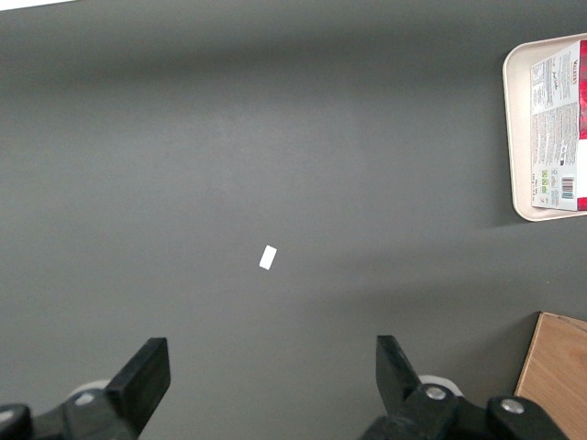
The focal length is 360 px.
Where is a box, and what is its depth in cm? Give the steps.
Position in the image: (559, 77)
Edge pixels: (558, 52), (558, 208)
Apparent size = 208 - 52 = 156 px
Actual size ≈ 20.5 cm
Depth = focal length × actual size / apparent size = 360 × 20.5 / 156 = 47.3 cm
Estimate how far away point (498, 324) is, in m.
0.57
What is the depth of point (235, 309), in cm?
58.9
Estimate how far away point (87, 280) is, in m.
0.59
